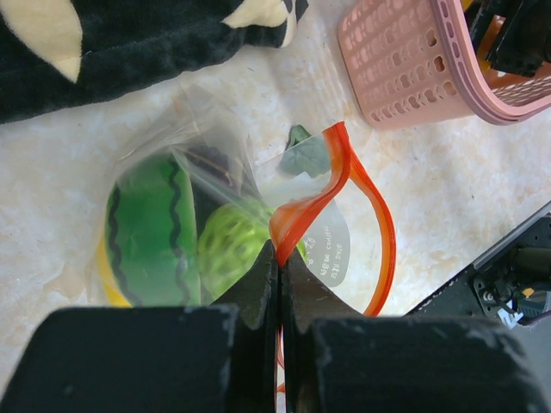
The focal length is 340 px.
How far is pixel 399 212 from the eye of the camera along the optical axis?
442 mm

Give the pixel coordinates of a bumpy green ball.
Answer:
(225, 249)

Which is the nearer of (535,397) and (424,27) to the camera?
(535,397)

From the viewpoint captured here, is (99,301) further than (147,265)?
Yes

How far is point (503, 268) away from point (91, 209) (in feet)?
1.804

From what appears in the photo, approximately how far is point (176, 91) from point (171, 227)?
16.9 cm

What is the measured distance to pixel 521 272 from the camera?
486 millimetres

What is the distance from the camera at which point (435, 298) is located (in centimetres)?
46.2

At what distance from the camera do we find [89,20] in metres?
0.218

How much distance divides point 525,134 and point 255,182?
460 millimetres

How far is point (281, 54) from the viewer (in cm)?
38.0

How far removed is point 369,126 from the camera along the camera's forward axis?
16.67 inches

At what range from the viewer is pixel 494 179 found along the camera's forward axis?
0.506m

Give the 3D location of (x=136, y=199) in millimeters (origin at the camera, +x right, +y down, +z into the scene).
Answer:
(-104, -6, 243)

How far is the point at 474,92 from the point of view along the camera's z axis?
0.251 m

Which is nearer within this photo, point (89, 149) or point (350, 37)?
point (89, 149)

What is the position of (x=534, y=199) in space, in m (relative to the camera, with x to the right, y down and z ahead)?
(0.413, -0.013, 0.540)

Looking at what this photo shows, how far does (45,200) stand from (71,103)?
0.336 feet
